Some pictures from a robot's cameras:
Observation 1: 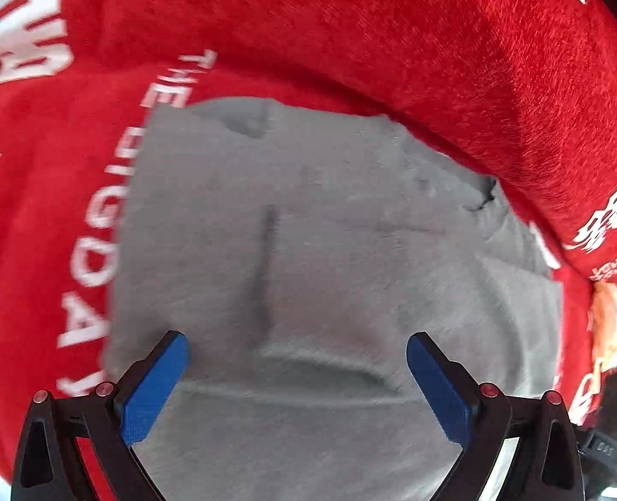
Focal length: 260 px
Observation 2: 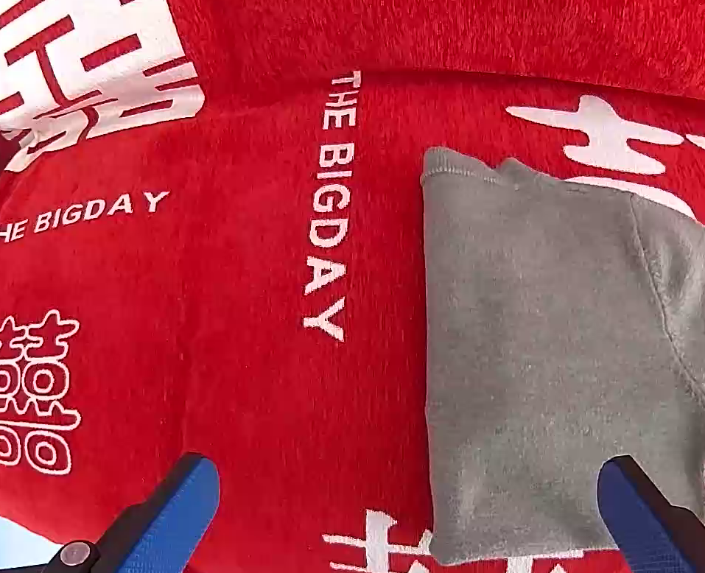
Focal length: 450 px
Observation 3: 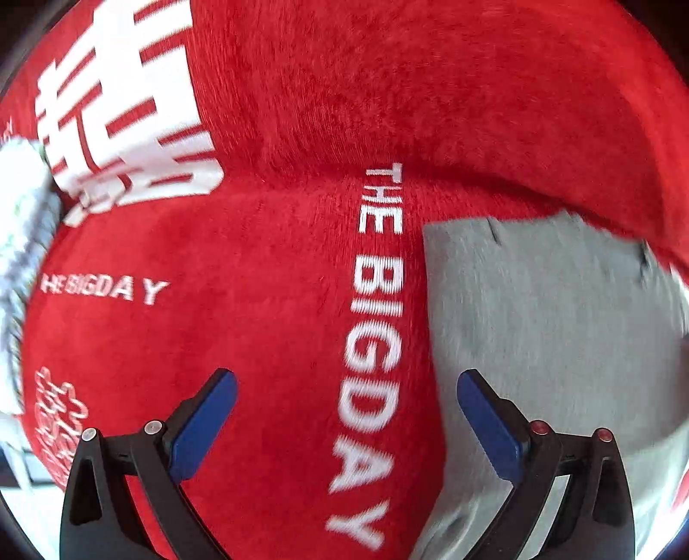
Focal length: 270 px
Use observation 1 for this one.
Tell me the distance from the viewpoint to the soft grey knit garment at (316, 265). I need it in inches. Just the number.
5.7
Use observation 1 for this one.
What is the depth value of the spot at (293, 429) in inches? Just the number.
4.7
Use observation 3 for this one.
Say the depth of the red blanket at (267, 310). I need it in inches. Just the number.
6.9
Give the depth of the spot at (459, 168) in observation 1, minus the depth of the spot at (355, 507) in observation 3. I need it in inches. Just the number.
4.0
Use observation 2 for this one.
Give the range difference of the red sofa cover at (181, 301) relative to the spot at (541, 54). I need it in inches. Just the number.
3.5
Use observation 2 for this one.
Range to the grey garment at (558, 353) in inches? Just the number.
9.4
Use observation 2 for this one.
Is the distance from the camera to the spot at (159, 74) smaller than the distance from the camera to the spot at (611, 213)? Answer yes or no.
no
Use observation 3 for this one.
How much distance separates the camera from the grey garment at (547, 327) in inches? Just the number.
5.1
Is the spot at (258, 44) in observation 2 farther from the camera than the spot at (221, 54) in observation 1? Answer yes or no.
yes
